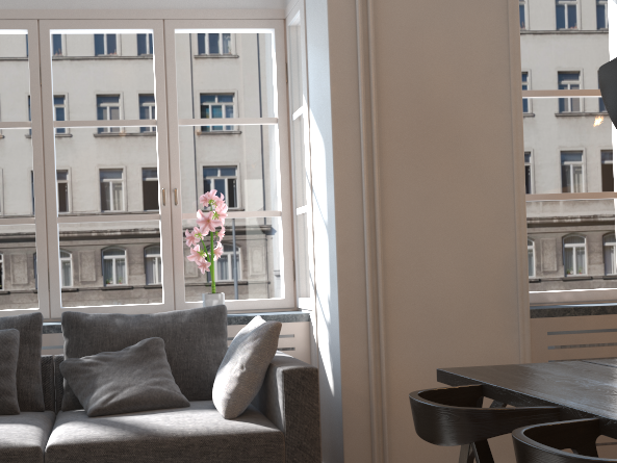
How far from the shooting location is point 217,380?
13.1 ft

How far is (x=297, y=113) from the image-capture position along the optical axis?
201 inches

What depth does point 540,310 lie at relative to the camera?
4.55 m

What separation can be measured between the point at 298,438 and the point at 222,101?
5590 cm

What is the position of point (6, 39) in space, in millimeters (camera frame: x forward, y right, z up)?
(58684, -19457, 12428)

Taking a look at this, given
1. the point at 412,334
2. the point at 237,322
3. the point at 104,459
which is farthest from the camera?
the point at 237,322

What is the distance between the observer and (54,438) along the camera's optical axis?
3.58m

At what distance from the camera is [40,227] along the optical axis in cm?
497

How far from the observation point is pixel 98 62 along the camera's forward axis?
5885cm

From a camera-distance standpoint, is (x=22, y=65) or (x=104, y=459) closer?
(x=104, y=459)

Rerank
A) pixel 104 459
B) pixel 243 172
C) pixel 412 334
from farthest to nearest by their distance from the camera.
pixel 243 172, pixel 412 334, pixel 104 459

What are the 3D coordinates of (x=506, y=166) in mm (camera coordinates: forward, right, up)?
(4549, 946, 307)

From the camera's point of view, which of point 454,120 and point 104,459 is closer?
point 104,459

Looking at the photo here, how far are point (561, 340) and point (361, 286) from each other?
1.03 metres

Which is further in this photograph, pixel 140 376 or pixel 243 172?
pixel 243 172

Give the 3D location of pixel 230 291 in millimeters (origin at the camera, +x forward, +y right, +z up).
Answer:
(57666, -4920, -3806)

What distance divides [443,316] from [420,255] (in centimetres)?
31

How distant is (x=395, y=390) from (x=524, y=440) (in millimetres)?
2410

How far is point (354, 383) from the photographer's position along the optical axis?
14.2 ft

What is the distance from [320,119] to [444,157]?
627 millimetres

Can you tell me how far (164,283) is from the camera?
5101 mm

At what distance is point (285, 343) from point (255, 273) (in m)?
52.9

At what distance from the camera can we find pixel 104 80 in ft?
193
